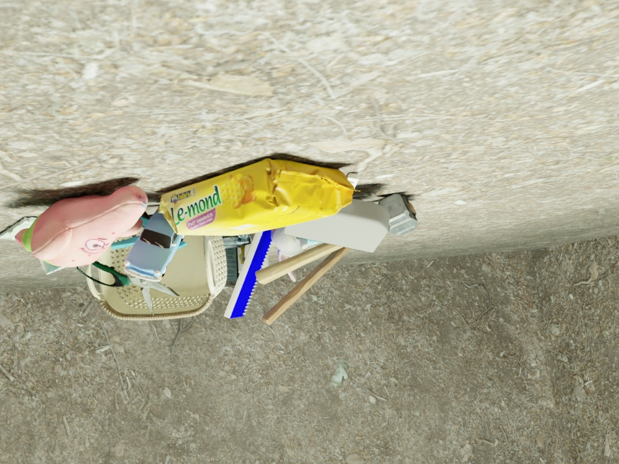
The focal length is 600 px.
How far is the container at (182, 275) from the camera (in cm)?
109.7
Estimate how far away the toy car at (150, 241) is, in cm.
86.9
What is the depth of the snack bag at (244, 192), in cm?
81.7
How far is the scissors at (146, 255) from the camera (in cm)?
101.4
